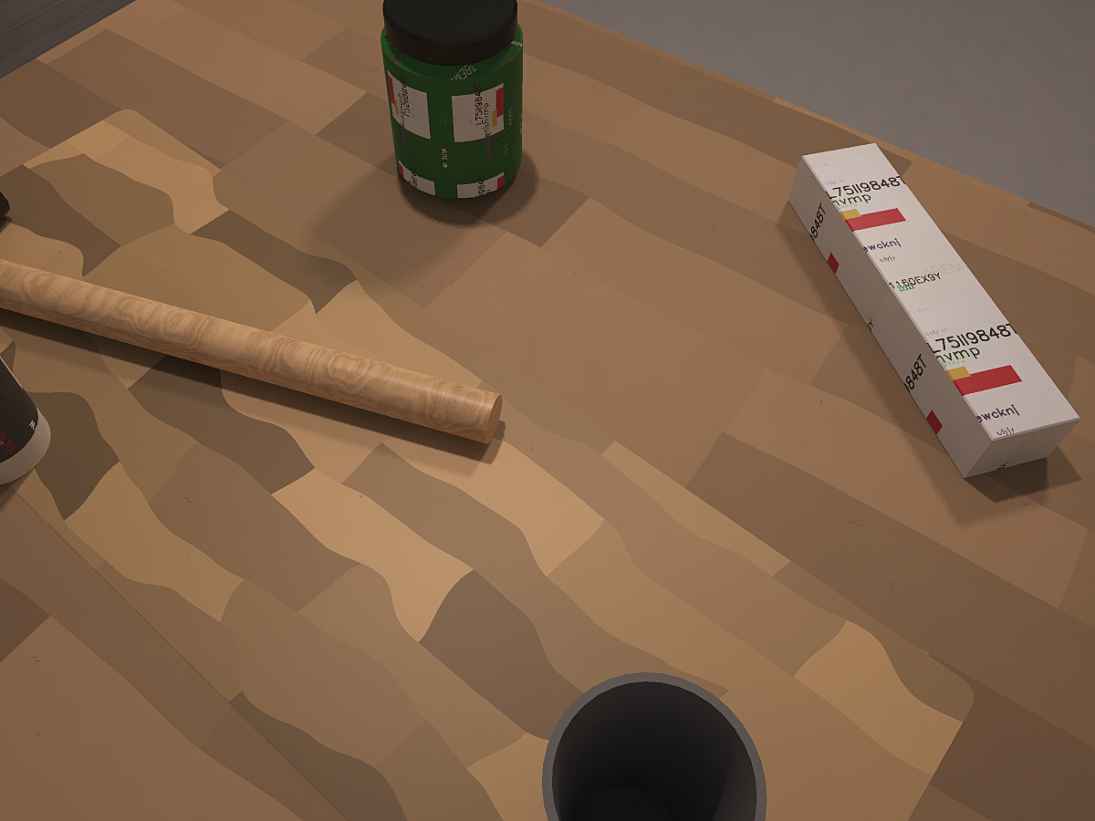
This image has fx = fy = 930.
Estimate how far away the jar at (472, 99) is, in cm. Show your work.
True size ≈ 7.4 cm
Endpoints: (388, 99), (522, 99)
Size in pixels = 522 - 388 = 134 px
Depth = focal length · true size / size in pixels = 930 · 7.4 / 134 = 51.4 cm
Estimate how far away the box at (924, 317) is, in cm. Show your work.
True size ≈ 20.9 cm
Endpoints: (805, 155), (1030, 460)
Size in pixels = √((1030 - 805)² + (460 - 155)²) = 379 px
Depth = focal length · true size / size in pixels = 930 · 20.9 / 379 = 51.3 cm
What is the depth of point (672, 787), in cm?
34.6
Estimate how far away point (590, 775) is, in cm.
34.4
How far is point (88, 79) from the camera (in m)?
0.62
